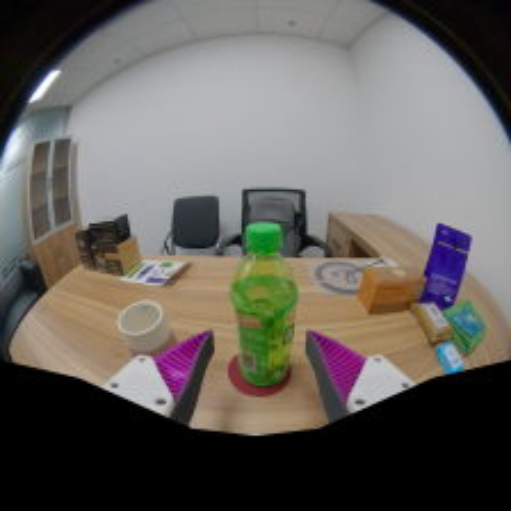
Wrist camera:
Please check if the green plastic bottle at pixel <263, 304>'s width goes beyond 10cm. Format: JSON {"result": false}
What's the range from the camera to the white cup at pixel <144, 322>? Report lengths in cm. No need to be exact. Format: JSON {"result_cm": 27}
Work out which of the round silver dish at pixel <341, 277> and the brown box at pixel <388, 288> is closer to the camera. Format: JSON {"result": "brown box"}
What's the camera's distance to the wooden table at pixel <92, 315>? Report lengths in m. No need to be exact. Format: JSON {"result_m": 0.31}
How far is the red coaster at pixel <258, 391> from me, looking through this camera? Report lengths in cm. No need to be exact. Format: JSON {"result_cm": 22}
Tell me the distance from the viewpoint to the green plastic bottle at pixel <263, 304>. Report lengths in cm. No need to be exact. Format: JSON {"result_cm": 15}
